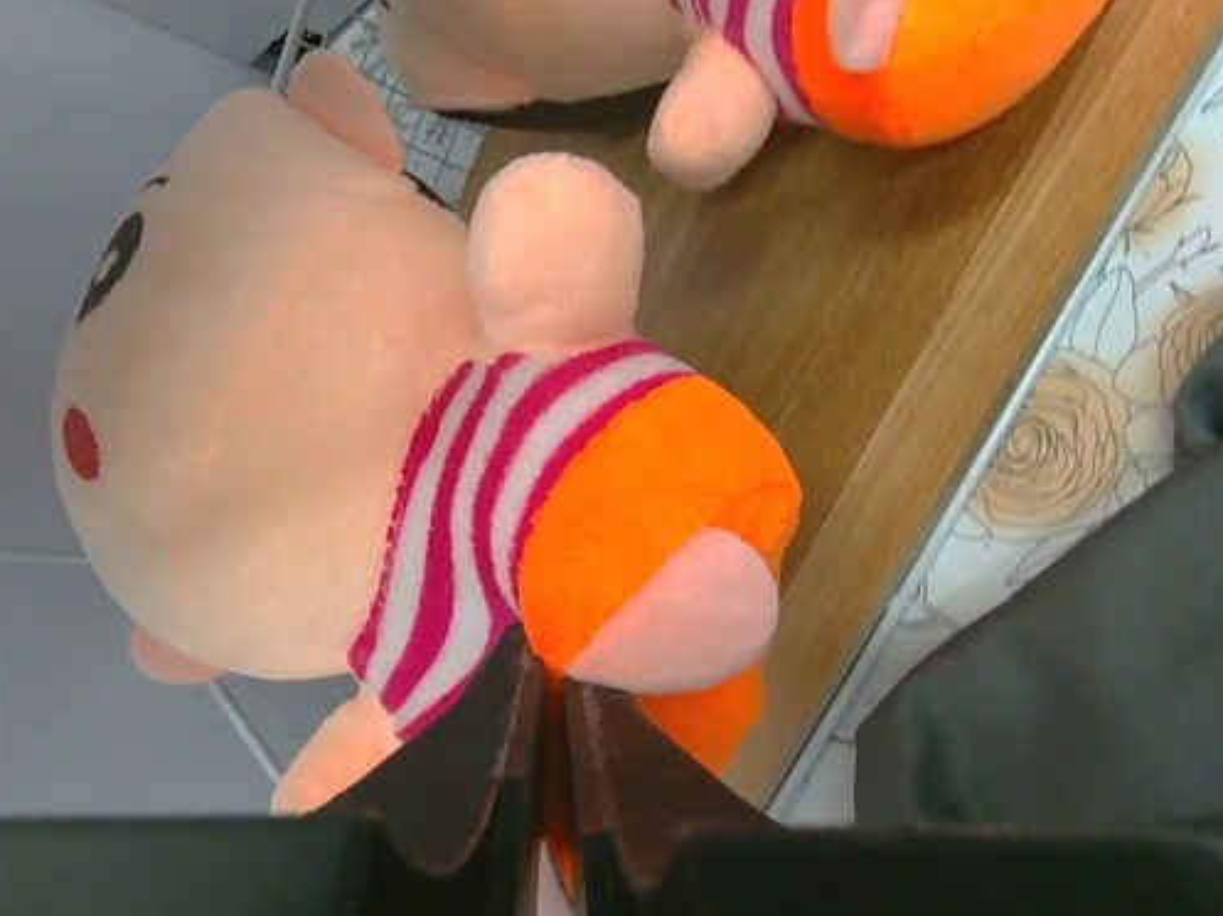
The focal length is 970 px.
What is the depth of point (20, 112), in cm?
35.7
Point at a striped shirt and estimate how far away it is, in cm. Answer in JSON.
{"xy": [498, 434], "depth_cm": 14.1}
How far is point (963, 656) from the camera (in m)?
0.197
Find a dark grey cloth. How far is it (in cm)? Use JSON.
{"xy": [1177, 680], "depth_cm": 16.8}
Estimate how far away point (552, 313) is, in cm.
14.4
